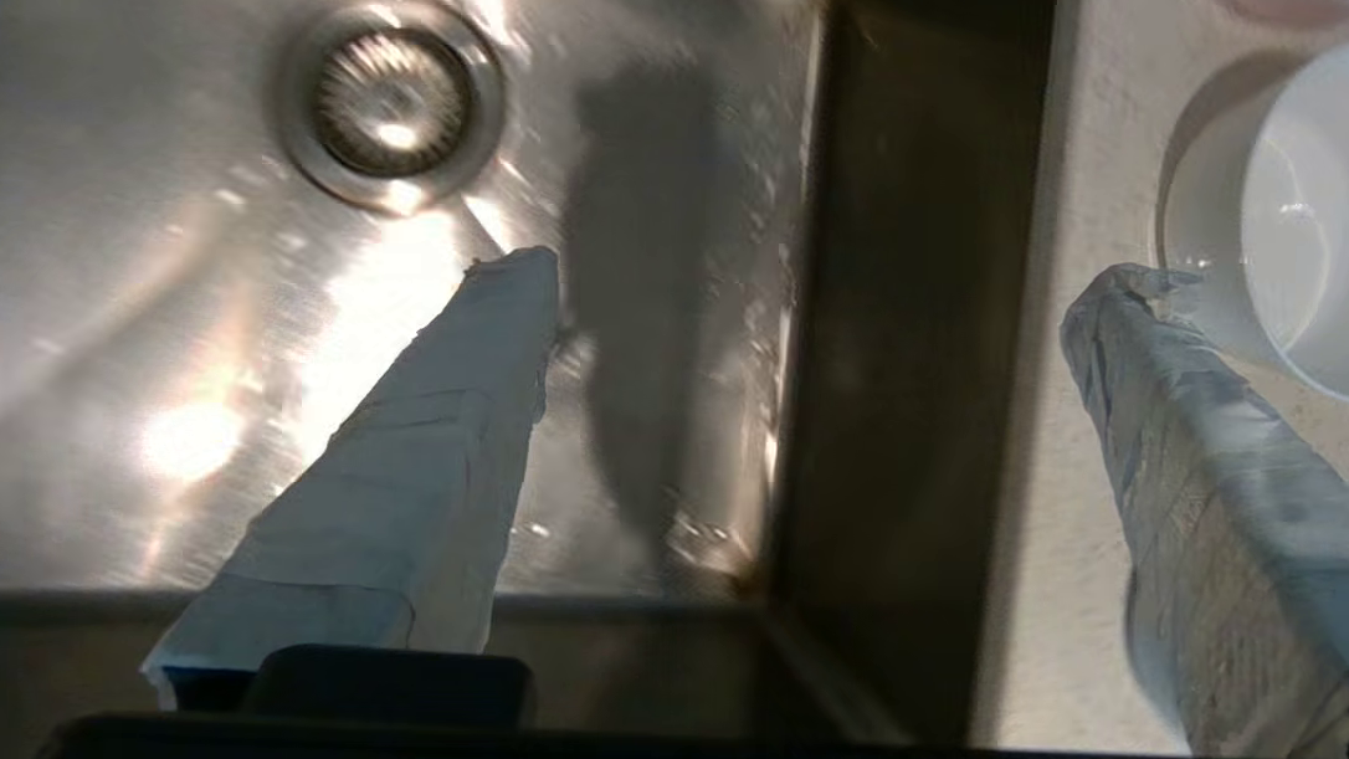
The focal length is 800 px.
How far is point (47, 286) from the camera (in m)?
0.387
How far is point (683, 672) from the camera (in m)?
0.410
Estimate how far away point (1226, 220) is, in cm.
28.2
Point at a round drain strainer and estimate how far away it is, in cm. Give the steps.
Location: (388, 107)
Endpoints: (278, 107), (502, 107)
Span in the image = 502 − 278 = 224 px
Physical span ≈ 11.3 cm
Depth = focal length × physical span ÷ span in the image = 800 × 11.3 ÷ 224 = 40.4 cm
